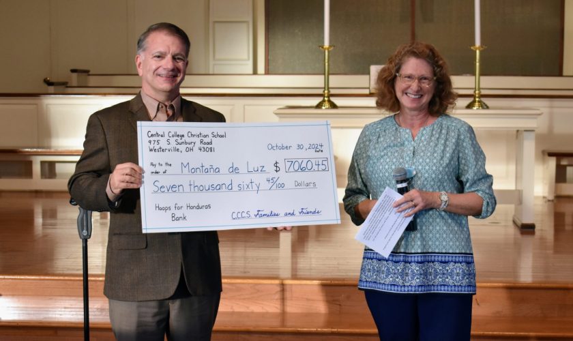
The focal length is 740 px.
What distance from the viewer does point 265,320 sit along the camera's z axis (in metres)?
3.46

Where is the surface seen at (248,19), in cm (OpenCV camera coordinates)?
(-50, -201, 983)

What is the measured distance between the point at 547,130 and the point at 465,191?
533cm

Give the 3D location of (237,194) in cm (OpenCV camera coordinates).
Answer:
(-14, 7, 211)

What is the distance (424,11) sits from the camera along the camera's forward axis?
989 centimetres

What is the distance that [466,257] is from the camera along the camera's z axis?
2.14 metres

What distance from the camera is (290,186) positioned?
2.16 meters

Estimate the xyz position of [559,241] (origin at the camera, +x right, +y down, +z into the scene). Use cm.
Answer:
(177, 46, 478)

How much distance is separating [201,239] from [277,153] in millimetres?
337

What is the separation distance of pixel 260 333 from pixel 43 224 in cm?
266

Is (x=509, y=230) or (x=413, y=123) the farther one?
(x=509, y=230)

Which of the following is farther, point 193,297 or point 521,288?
point 521,288

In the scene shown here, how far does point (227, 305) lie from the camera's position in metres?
3.60

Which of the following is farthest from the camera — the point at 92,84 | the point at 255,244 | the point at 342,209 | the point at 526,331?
the point at 92,84

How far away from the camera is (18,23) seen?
9.87 m

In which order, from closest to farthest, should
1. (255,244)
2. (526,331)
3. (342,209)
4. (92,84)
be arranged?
(526,331), (255,244), (342,209), (92,84)

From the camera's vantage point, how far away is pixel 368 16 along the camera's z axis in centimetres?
991

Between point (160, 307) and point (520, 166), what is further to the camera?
point (520, 166)

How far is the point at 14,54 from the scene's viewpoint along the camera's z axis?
9922 mm

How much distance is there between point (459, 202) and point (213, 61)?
818cm

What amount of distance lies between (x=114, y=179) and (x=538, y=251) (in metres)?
3.25

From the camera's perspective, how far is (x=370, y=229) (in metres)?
2.11

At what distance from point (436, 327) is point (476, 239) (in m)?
2.85
